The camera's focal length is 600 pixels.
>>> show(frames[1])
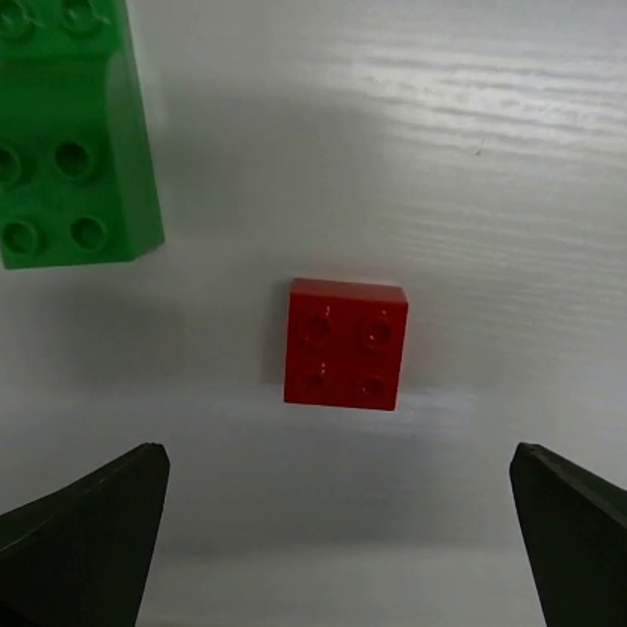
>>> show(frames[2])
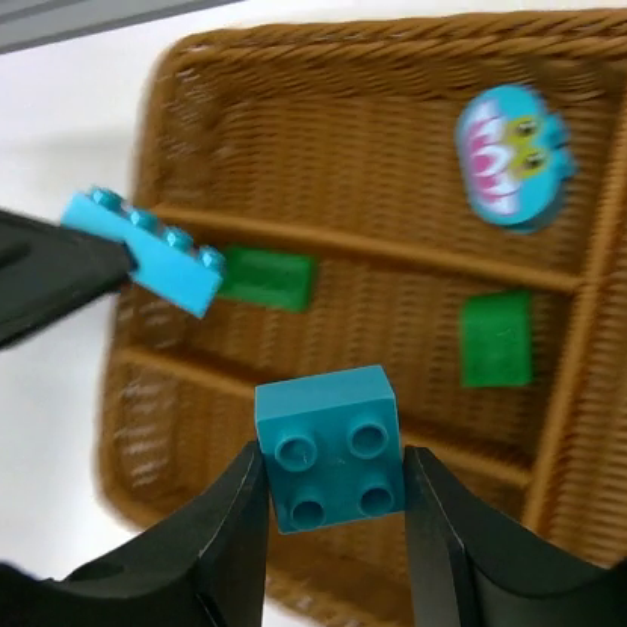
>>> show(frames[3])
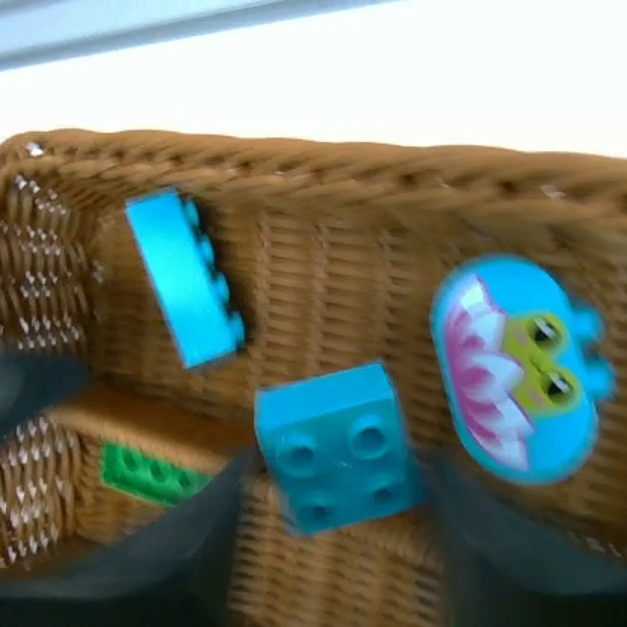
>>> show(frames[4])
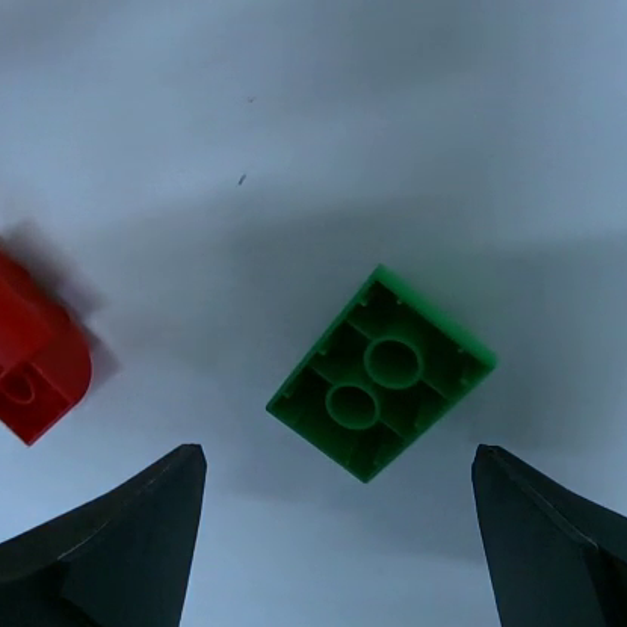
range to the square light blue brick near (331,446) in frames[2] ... 133 mm.
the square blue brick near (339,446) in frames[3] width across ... 35 mm.
